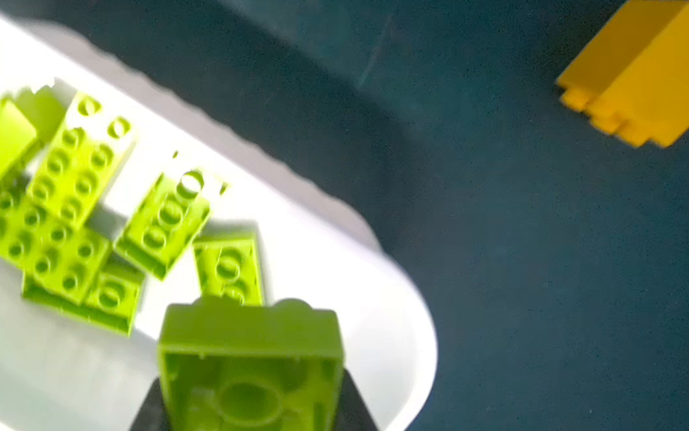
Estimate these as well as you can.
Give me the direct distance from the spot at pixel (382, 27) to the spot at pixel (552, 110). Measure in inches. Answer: about 3.2 in
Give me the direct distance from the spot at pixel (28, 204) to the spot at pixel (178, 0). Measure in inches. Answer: about 4.7 in
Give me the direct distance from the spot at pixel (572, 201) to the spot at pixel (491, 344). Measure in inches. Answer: about 3.2 in
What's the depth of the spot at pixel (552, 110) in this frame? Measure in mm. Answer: about 217 mm
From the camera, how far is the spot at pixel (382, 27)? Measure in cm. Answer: about 19.3 cm
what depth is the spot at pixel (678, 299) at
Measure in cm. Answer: about 26.3 cm
